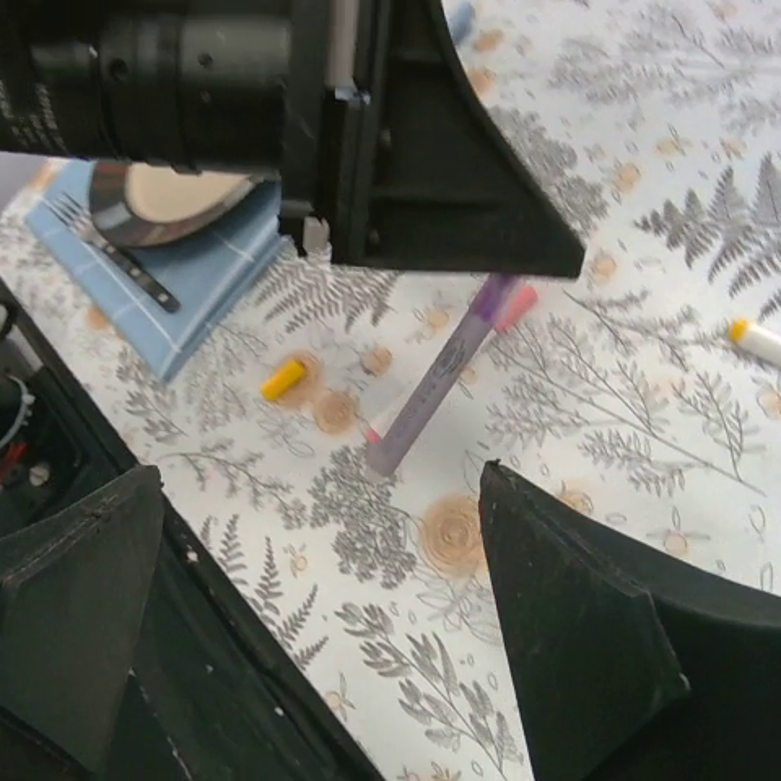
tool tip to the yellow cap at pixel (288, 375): 25.8 centimeters
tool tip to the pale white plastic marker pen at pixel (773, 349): 24.9 centimeters
